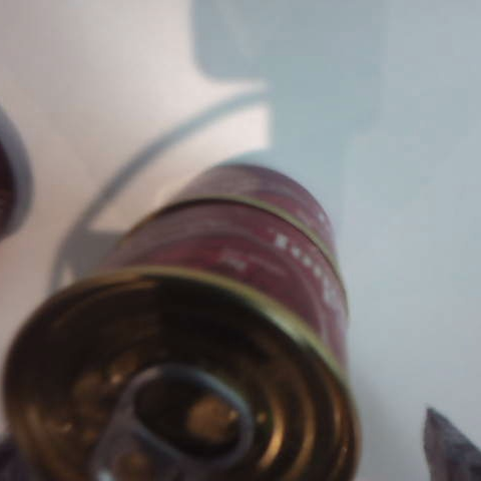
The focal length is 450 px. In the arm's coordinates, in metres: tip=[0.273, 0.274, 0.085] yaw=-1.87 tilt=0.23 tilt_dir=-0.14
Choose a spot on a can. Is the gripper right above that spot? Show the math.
Can: pixel (209, 321)
Where the gripper would land: (261, 306)
Offset right in the picture: about -0.001 m
Offset up in the picture: about 0.034 m (as if seen from straight overhead; perspective puts the point's pixel below the landing spot)
Picture right, in the arm's axes = (cos(yaw), sin(yaw)) = (cos(-1.87), sin(-1.87)) = (-0.295, -0.956)
Picture up, in the arm's axes = (-sin(yaw), cos(yaw)) = (0.956, -0.295)
Move = offset right * picture right + offset up * picture up = -0.001 * (-0.295, -0.956) + 0.034 * (0.956, -0.295) = (0.033, -0.009) m
New position = tip + move = (0.273, 0.274) + (0.033, -0.009) = (0.306, 0.265) m
Length of the move = sqrt(0.033^2 + (-0.009)^2) = 0.034 m
Lined up (within 0.02 m)? 0.034 >= 0.02, so no
